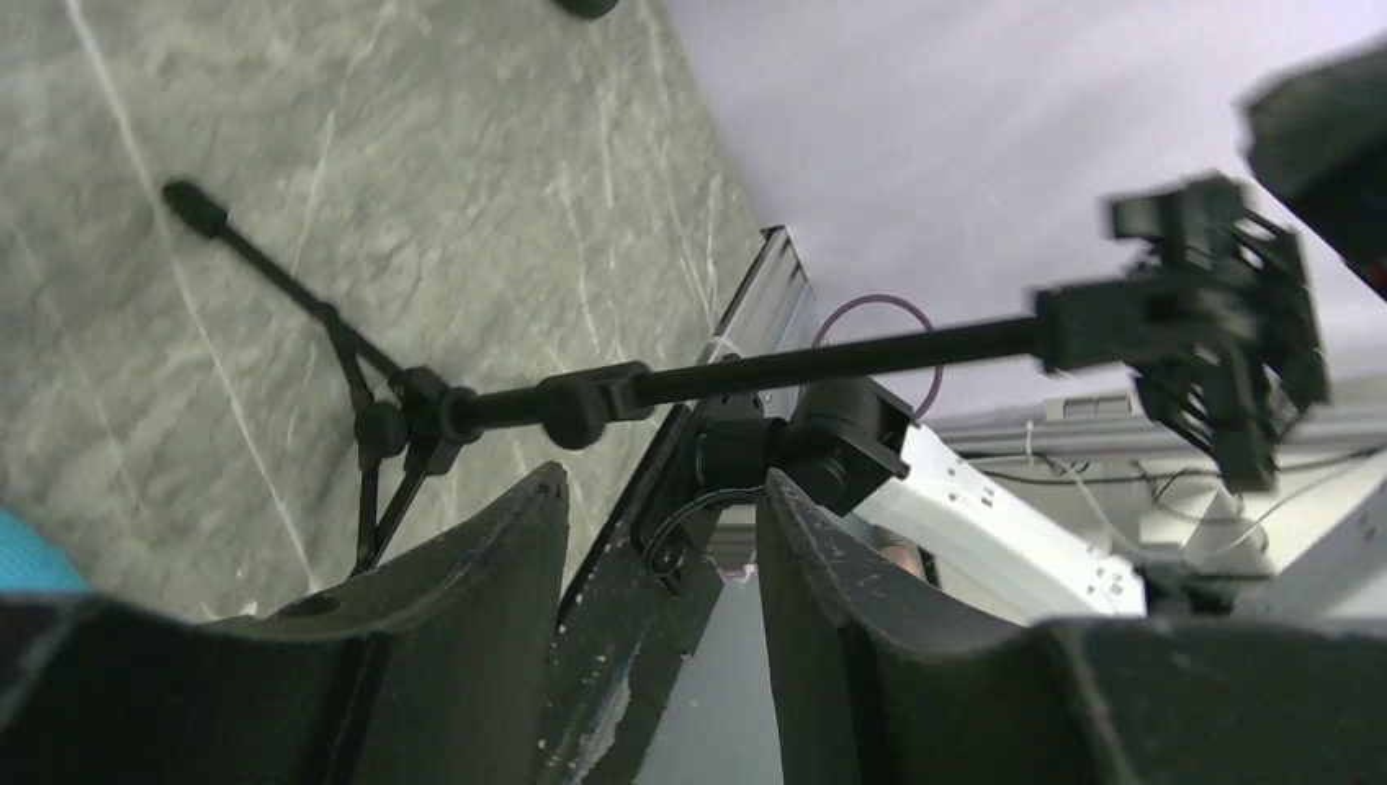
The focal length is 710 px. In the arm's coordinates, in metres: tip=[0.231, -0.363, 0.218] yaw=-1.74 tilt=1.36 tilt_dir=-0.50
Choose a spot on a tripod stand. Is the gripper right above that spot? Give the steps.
Tripod stand: pixel (1181, 306)
Going straight down, the gripper lands at: (210, 529)
Error right in the image ≈ 0.056 m
Error up in the image ≈ 0.038 m
Image right, in the arm's axes = (cos(yaw), sin(yaw)) = (cos(-1.74), sin(-1.74)) = (-0.168, -0.986)
Image up, in the arm's axes = (-sin(yaw), cos(yaw)) = (0.986, -0.168)
Move = error right × image right + error up × image up = 0.056 × (-0.168, -0.986) + 0.038 × (0.986, -0.168) = (0.028, -0.062) m
New position = tip + move = (0.231, -0.363) + (0.028, -0.062) = (0.259, -0.425) m
Distance to move = √(0.028² + (-0.062)²) = 0.068 m
Lined up (within 0.02 m)? 0.068 ≥ 0.02, so no
